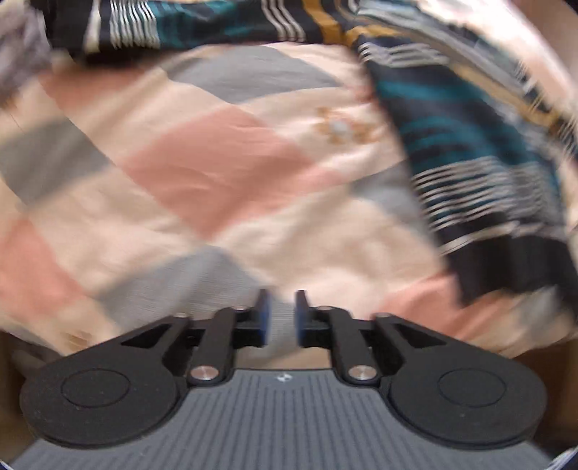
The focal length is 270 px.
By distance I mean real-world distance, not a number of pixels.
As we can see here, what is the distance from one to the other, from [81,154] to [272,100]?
22.7cm

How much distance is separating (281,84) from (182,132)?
0.411 ft

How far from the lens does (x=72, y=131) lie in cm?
22.9

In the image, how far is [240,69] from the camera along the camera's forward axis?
0.282 m

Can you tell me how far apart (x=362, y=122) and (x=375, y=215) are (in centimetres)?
11.2

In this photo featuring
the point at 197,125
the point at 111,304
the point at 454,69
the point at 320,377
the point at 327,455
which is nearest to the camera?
the point at 327,455

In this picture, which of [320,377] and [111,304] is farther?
[111,304]

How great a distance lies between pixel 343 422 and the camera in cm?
4.4

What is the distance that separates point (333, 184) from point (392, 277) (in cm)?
10.2

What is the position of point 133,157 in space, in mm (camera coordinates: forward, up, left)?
(242, 77, 158)

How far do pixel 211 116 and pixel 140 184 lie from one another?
0.330 feet

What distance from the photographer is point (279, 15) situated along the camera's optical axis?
1.057ft

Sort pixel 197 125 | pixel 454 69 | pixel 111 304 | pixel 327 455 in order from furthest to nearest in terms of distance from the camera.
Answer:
pixel 454 69 → pixel 197 125 → pixel 111 304 → pixel 327 455

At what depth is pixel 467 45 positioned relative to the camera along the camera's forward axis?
371 mm

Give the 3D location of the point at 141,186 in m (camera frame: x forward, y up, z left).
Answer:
(0.238, 0.044, 0.142)

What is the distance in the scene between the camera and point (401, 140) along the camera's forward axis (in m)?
0.273

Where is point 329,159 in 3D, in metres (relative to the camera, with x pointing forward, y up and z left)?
(0.258, 0.071, -0.044)

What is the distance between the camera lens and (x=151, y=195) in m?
0.237

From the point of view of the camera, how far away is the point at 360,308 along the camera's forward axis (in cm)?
22.0

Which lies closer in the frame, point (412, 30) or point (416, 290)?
point (416, 290)

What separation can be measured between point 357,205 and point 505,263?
7.50 inches

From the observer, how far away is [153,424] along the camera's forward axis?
0.129ft

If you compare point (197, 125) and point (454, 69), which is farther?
point (454, 69)
